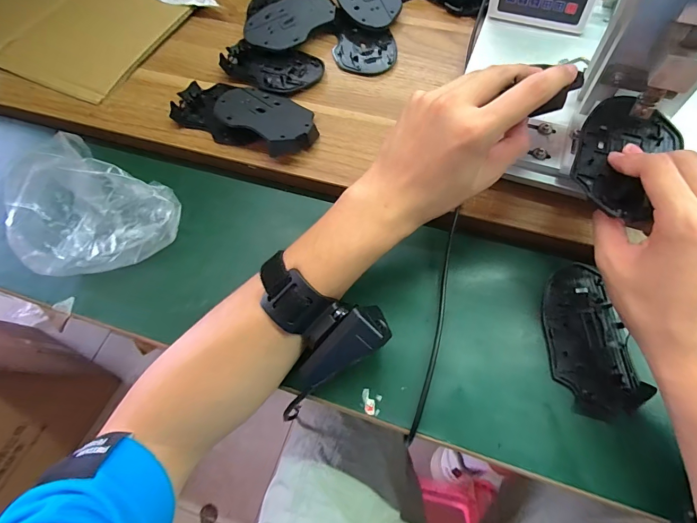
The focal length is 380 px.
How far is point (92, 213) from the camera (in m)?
0.302
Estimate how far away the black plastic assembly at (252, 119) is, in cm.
39.1
